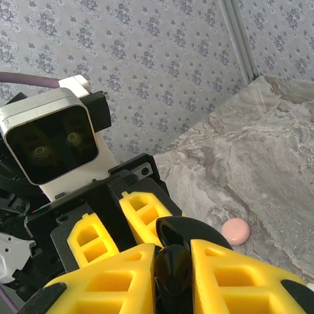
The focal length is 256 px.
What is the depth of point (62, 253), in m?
0.127
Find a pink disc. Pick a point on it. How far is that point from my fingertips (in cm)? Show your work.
Where the fingertips would meet: pixel (173, 253), depth ~ 9.3 cm
Pink disc: pixel (235, 231), depth ~ 43.8 cm
Ahead = object depth - fingertip depth = 43.8 - 9.3 = 34.5 cm
Right of the fingertips ~ 11.0 cm
Down from the fingertips ~ 9.3 cm
Total distance = sqrt(ahead**2 + right**2 + down**2) = sqrt(34.5**2 + 11.0**2 + 9.3**2) = 37.4 cm
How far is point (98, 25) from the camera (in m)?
0.636
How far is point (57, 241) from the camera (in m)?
0.133
